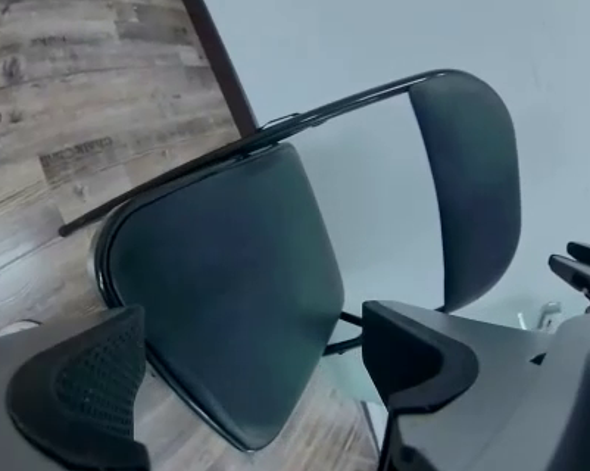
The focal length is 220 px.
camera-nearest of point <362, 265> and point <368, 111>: point <368, 111>
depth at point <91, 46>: 13 in
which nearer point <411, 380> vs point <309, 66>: point <411, 380>
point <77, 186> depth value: 14 in
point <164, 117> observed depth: 21 in
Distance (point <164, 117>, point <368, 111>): 24 in
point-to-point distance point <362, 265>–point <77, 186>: 37 in
